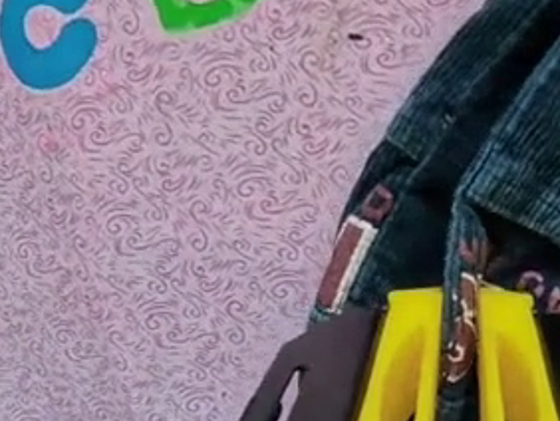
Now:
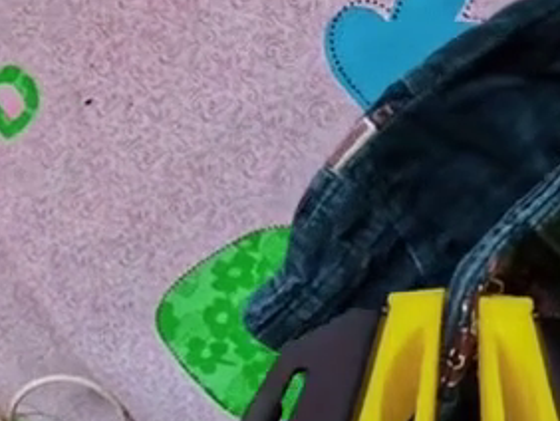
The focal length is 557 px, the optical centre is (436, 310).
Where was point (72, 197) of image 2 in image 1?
[246, 177]
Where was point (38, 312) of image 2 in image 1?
[91, 329]
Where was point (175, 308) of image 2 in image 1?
hidden
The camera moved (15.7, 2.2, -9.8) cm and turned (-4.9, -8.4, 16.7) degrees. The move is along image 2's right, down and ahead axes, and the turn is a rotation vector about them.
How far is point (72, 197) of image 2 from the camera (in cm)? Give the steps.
Same point in image 1: (246, 177)
Lens distortion: too large to triangulate
Depth ~ 27.2 cm
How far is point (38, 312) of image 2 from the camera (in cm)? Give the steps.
Same point in image 1: (91, 329)
Lens distortion: too large to triangulate
Depth ~ 30.5 cm
